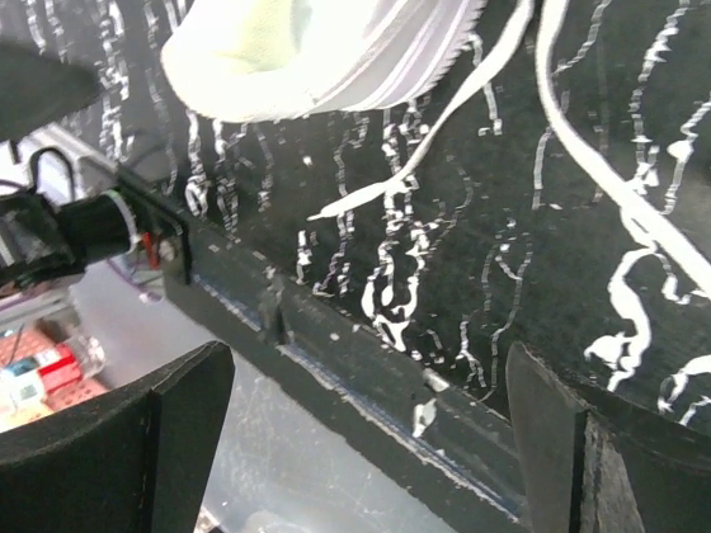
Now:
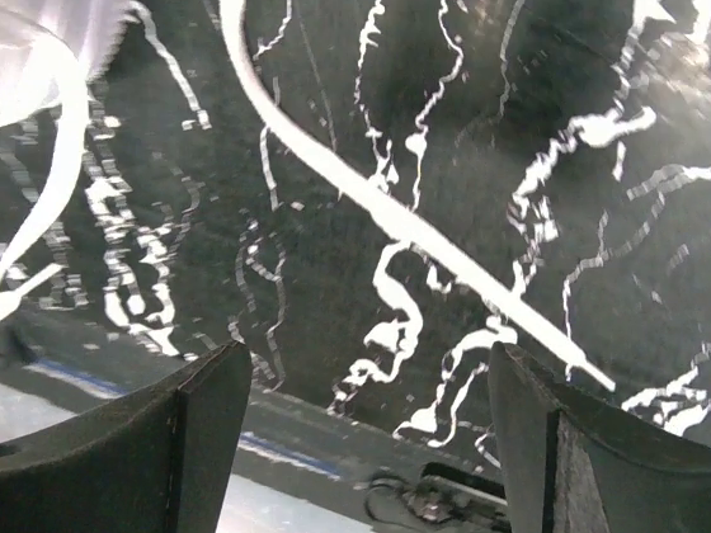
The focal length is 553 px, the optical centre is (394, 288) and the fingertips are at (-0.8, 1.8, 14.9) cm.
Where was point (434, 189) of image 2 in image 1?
[690, 194]
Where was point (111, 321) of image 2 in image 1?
[361, 311]
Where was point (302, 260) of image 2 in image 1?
[546, 261]
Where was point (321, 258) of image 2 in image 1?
[565, 260]
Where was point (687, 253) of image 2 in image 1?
out of view
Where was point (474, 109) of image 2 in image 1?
out of view
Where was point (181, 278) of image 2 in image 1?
[433, 272]
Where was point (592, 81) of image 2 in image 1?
out of view
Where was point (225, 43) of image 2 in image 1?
[535, 64]
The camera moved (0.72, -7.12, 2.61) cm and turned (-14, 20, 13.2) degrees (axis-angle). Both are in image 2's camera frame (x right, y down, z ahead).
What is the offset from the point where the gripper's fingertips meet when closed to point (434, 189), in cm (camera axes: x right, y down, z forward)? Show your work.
Same point in image 1: (690, 194)
Lens distortion: small
Without the rotation = (690, 194) rotated by (14, -20, -13.2) degrees = (445, 21)
Shift in y = 21 - 189 = -168 px
Pixels from centre = 21 - 288 = -267 px
Depth = (focal length * move down - pixels from centre * move ahead) / shift = (553 * (-7.12) - (-267) * 2.61) / (-168) = (-3937.36 - (-696.87)) / (-168) = -3240.49 / (-168) = 19.3 cm
Right of the camera = (x - centre x) * depth / focal length = (434 - 394) * 19.3 / 553 = 1.4 cm
Down from the camera = (y - centre y) * depth / focal length = (189 - 288) * 19.3 / 553 = -3.5 cm
From the fingertips = (right, down, depth) - fingertips = (1.4, -3.5, 19.3) - (-0.8, 1.8, 14.9) = (2.2, -5.3, 4.4) cm
If I closed now, would that point be between the fingertips? no
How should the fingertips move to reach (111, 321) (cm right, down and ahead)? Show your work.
Same point in image 1: (361, 311)
Lens distortion: small
Without the rotation = (361, 311) rotated by (14, -20, -13.2) degrees = (143, 202)
Shift in y = 202 - 321 = -119 px
Pixels from centre = 202 - 288 = -86 px
Depth = (focal length * move down - pixels from centre * move ahead) / shift = (553 * (-7.12) - (-86) * 2.61) / (-119) = (-3937.36 - (-224.46)) / (-119) = -3712.9 / (-119) = 31.2 cm
Right of the camera ≈ -16.1 cm
Down from the camera ≈ 1.9 cm
From the fingertips = (right, down, depth) - fingertips = (-16.1, 1.9, 31.2) - (-0.8, 1.8, 14.9) = (-15.3, 0.1, 16.3) cm
If I closed now, would that point be between the fingertips? no
